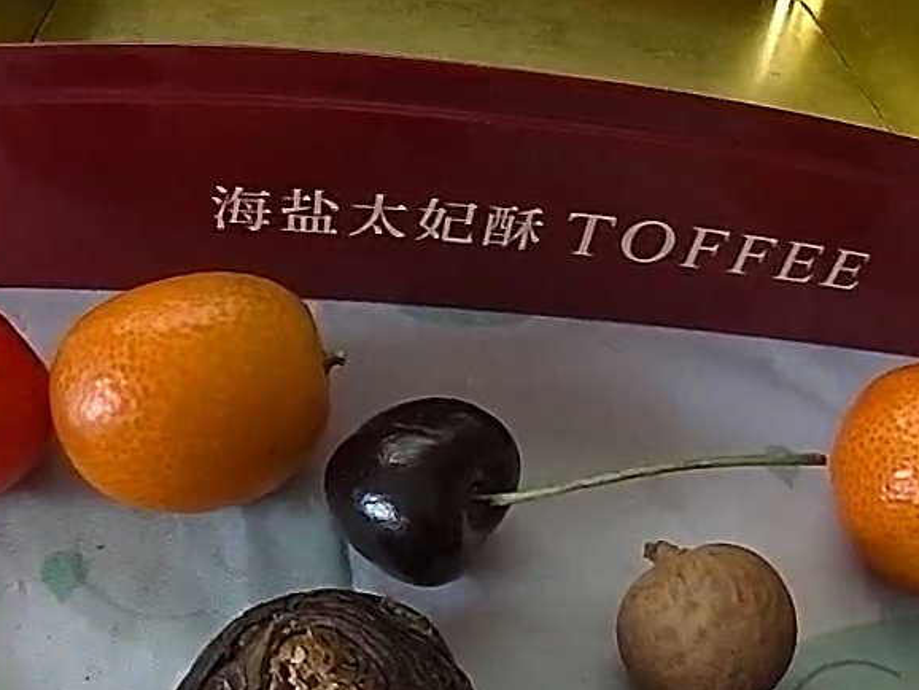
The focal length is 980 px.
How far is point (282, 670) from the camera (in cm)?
11.1
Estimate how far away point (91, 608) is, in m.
0.140
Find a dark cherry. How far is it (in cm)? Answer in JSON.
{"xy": [418, 490], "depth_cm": 13.1}
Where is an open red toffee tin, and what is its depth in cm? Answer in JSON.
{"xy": [471, 193], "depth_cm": 15.6}
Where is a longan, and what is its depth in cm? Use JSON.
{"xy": [703, 628], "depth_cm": 11.9}
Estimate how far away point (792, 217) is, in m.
0.154
